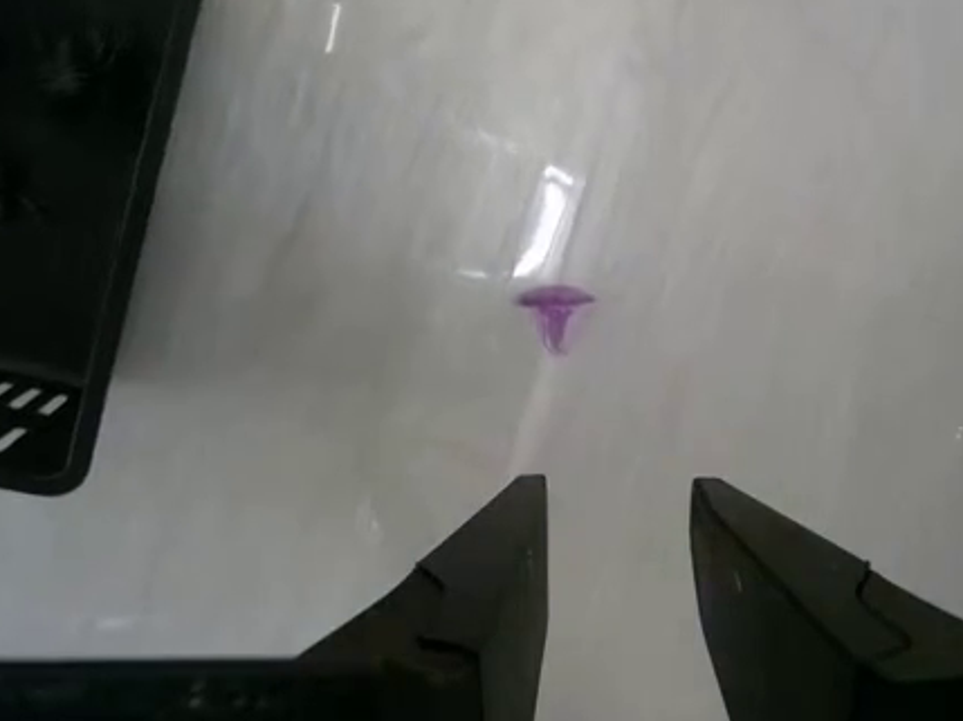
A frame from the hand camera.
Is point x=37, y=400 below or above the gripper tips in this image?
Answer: above
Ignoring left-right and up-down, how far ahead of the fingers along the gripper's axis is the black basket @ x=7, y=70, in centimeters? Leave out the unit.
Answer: 11.0
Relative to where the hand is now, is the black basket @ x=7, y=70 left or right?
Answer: left
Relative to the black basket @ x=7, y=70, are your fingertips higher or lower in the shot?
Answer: lower
